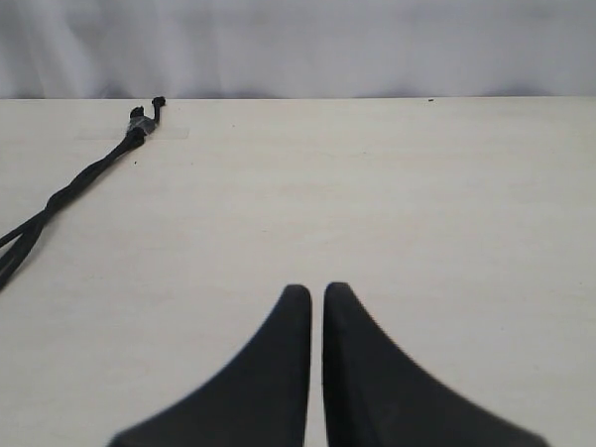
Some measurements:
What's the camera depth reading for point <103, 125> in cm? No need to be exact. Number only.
64

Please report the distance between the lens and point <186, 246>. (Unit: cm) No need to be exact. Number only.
43

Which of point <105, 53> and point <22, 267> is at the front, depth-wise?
point <22, 267>

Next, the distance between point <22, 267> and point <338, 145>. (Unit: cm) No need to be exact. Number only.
35

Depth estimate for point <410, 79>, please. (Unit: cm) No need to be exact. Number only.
68

